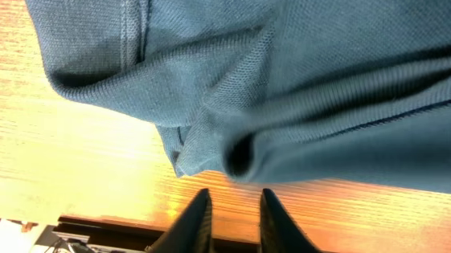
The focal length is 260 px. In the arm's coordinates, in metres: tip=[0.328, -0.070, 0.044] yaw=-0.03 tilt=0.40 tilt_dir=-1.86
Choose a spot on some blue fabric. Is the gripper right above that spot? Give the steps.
Blue fabric: at (304, 71)
Going straight down, the gripper lands at: (246, 106)
Gap right in the image ~ 0.023 m
Gap up in the image ~ 0.021 m
Image right, in the arm's axes = (cos(yaw), sin(yaw)) = (cos(-0.03), sin(-0.03)) = (1.000, -0.030)
Image up, in the arm's axes = (-sin(yaw), cos(yaw)) = (0.030, 1.000)
Move = gap right * image right + gap up * image up = 0.023 * (1.000, -0.030) + 0.021 * (0.030, 1.000) = (0.024, 0.020) m
Target = tip + move = (0.328, -0.070) + (0.024, 0.020) = (0.352, -0.050) m
Distance to move = sqrt(0.024**2 + 0.020**2) = 0.031 m
Lined up (within 0.02 m)? 0.031 >= 0.02, so no
